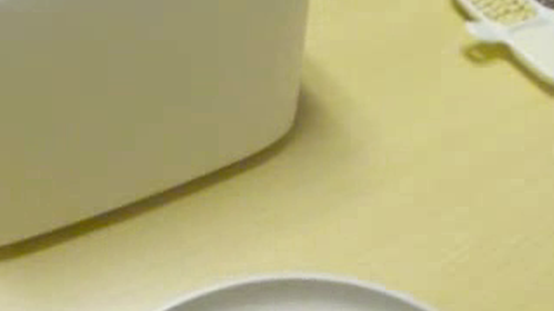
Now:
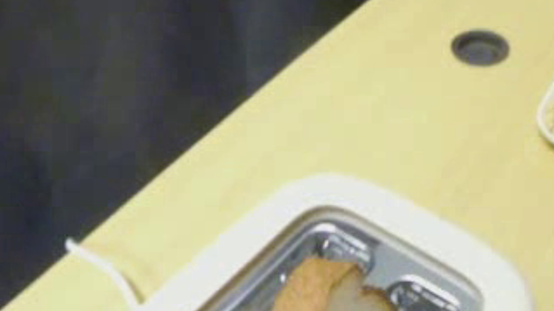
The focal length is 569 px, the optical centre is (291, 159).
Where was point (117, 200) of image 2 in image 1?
out of view
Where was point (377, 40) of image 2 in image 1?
out of view
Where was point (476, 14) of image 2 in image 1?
out of view
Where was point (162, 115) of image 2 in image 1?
out of view
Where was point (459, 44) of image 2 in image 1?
out of view
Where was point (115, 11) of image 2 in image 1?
out of view
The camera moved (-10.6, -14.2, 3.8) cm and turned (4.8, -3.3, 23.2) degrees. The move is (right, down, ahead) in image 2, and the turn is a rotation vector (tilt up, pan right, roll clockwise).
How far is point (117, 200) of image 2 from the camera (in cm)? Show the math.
In image 1: out of view, so can't triangulate
Depth ≈ 78.5 cm
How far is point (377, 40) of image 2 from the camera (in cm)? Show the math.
In image 1: out of view, so can't triangulate
Depth ≈ 55.9 cm
